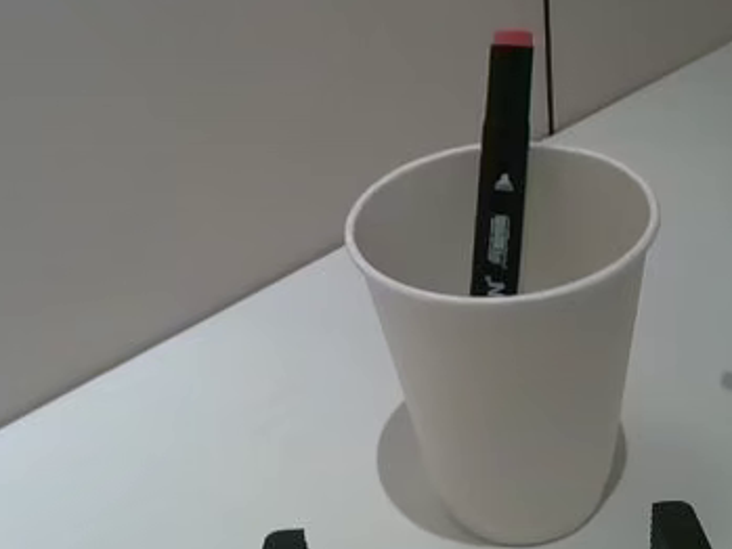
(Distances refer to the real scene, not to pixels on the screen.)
<question>Kindly provide the distance between the spot at pixel column 537, row 367 and the spot at pixel column 137, row 13. No need to be exact. Say it as you would aloud.</question>
<answer>two hundred twenty-nine millimetres</answer>
<question>Kindly provide the distance between the spot at pixel column 674, row 17 and the spot at pixel column 508, row 449. No need to be exact. Say it as you would aloud.</question>
<answer>four hundred thirty-seven millimetres</answer>
<question>Kindly provide the distance between the spot at pixel column 582, row 22 and the spot at pixel column 82, row 470. No need to be exact. Say it as you would aloud.</question>
<answer>three hundred eighty-three millimetres</answer>
<question>Please tell me the depth of the spot at pixel column 674, row 17 as seen from the camera. No need to be exact. Say it as you would aloud.</question>
<answer>five hundred sixty-four millimetres</answer>
<question>Judging by depth only, is the spot at pixel column 137, row 13 nearer to the viewer than the spot at pixel column 393, row 151?</question>
<answer>yes</answer>
<question>distance from camera to the spot at pixel column 537, row 367? No need to be exact. Say it as you would aloud.</question>
<answer>two hundred sixteen millimetres</answer>
<question>Judging by depth only, is the spot at pixel column 582, row 22 nearer to the viewer than the spot at pixel column 508, row 449?</question>
<answer>no</answer>
<question>How far into the scene is the spot at pixel column 82, row 470, counting from the camera? No need to be exact. Say it as you would aloud.</question>
<answer>three hundred thirty-two millimetres</answer>
